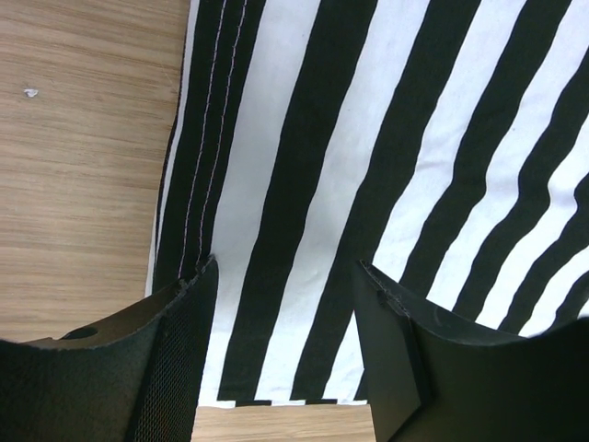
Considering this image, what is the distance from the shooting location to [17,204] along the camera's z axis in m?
0.126

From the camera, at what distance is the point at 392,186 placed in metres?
0.153

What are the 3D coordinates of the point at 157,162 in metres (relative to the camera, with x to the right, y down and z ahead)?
(-0.050, -0.022, 0.131)

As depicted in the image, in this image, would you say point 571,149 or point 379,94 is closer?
point 379,94

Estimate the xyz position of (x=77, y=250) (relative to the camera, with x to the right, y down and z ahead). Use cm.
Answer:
(-8.3, 1.0, 13.7)

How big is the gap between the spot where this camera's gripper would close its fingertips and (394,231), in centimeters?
5.2

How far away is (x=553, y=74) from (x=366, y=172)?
8.7 centimetres

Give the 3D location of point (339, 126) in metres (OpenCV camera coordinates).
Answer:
(0.017, -0.037, 0.139)

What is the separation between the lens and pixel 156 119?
0.125 m

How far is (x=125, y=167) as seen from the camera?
129 mm

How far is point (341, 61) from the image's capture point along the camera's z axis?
0.130 metres

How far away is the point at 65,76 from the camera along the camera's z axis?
0.374ft

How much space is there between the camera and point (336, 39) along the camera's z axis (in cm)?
12.6

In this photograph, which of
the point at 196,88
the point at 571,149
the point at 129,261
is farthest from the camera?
the point at 571,149

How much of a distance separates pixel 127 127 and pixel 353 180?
87 mm

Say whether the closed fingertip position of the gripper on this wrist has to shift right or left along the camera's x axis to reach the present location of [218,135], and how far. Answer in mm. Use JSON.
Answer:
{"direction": "left", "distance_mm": 24}

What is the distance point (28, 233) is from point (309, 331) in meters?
0.124

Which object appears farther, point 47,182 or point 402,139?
point 402,139

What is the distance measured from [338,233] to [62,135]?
0.359 feet

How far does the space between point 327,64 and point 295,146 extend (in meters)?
0.031

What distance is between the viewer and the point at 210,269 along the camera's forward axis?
0.449ft

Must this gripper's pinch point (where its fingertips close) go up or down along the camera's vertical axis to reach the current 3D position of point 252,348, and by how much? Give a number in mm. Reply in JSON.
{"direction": "down", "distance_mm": 42}

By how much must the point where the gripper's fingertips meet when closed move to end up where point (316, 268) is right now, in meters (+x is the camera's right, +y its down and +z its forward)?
(0.013, 0.002, 0.013)

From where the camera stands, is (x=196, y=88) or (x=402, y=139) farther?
(x=402, y=139)

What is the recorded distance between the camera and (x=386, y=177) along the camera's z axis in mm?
151

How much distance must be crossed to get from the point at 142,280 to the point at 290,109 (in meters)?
0.091

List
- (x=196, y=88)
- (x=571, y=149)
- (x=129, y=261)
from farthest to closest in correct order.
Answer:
1. (x=571, y=149)
2. (x=129, y=261)
3. (x=196, y=88)
